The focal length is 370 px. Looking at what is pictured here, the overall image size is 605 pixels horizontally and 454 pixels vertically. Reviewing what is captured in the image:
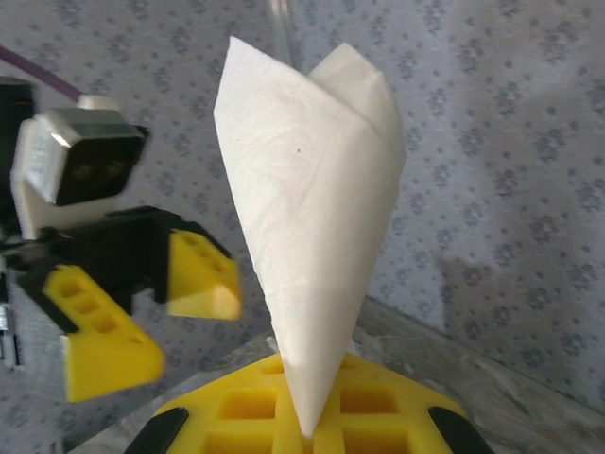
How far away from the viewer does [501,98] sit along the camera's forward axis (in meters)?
0.536

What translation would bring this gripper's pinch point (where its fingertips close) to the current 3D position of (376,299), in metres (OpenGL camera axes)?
(0.191, -0.153, -0.877)

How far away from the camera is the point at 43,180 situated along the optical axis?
178 millimetres

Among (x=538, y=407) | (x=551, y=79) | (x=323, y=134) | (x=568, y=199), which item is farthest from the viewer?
(x=538, y=407)

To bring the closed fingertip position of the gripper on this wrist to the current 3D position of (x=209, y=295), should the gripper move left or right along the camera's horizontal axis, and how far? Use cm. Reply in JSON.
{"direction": "left", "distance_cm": 5.7}

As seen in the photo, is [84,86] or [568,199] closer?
[568,199]

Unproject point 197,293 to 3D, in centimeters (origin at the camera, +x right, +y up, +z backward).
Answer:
(-6.4, -4.0, -22.2)

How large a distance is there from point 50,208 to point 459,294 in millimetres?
720

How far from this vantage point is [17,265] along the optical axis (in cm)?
17.1

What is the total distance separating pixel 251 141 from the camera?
2.72 inches

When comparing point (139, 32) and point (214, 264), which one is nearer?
point (214, 264)

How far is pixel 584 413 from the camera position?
0.588m

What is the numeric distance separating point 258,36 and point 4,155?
71.3 centimetres

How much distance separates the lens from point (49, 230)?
0.641 feet

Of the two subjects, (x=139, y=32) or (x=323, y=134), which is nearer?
(x=323, y=134)

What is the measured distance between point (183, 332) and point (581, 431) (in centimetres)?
77.1

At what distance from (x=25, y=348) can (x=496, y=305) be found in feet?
2.348

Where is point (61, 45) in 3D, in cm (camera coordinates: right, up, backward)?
(-40.7, 30.6, -61.5)

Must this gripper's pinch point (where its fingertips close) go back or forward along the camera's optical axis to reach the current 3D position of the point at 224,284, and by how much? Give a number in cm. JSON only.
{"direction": "forward", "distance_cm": 12.0}

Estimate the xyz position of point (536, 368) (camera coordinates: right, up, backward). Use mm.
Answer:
(424, -257, -666)

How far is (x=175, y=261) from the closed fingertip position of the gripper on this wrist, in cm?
15.7

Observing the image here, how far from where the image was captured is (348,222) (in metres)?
0.059

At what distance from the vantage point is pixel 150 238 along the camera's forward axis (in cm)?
23.7

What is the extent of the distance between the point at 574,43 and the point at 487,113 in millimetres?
135

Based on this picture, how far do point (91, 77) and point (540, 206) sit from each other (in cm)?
77.6

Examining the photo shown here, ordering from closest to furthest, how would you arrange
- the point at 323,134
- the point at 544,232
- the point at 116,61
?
the point at 323,134
the point at 544,232
the point at 116,61

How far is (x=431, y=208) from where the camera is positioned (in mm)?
718
